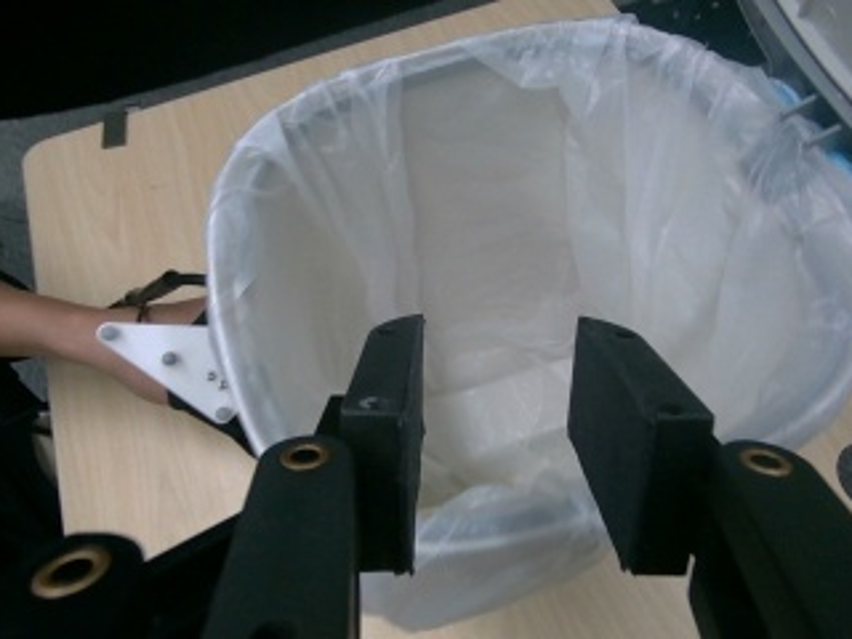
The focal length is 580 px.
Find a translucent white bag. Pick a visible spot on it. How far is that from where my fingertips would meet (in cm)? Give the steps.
Where the fingertips would meet: at (486, 353), depth ≈ 11.2 cm
Translucent white bag: at (544, 251), depth ≈ 35.4 cm
Forward = object depth - fingertip depth = 35.4 - 11.2 = 24.2 cm
Right of the fingertips ≈ 5.4 cm
Down from the fingertips ≈ -4.8 cm
Total distance = sqrt(forward^2 + right^2 + down^2) = sqrt(24.2^2 + 5.4^2 + (-4.8)^2) = 25.3 cm
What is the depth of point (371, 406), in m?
0.075
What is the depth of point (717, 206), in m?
0.225
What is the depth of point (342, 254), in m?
0.262
